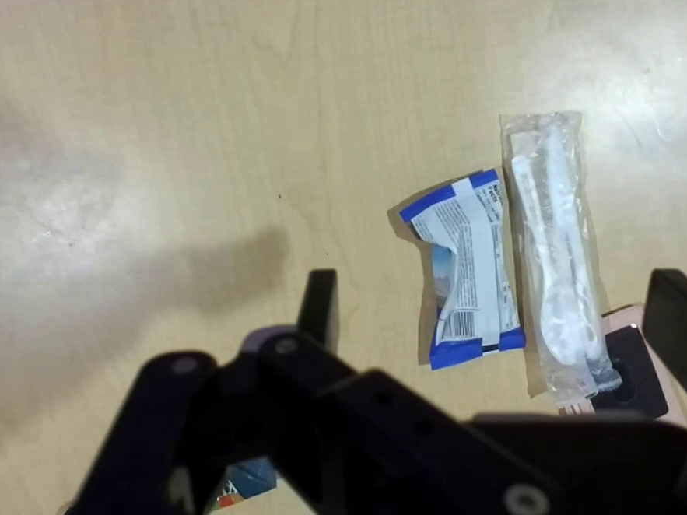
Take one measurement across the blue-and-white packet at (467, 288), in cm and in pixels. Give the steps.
Actual span ≈ 12.7 cm
Endpoints: (447, 185), (481, 355)
Apparent span = √((481 − 447)² + (355 − 185)²) = 173 px
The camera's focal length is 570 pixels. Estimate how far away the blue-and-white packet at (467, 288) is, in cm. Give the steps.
Distance from the camera = focal length × actual span / apparent span = 570 × 12.7 / 173 = 41.8 cm
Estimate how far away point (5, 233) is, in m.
0.405
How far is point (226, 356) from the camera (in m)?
0.423
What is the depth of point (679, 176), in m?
0.406
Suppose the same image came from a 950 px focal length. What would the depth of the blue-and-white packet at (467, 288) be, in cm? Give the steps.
Distance from the camera = focal length × actual span / apparent span = 950 × 12.7 / 173 = 69.7 cm
